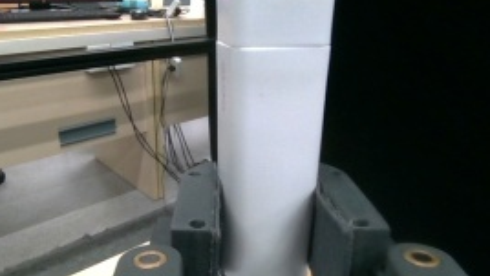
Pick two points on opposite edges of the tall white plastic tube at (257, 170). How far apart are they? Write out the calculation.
Real size: about 2.2 cm
Endpoints: (218, 170), (317, 170)
Size in pixels = 317 - 218 = 99 px
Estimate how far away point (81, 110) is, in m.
1.380
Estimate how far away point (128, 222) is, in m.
1.575
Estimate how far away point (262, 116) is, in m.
0.082
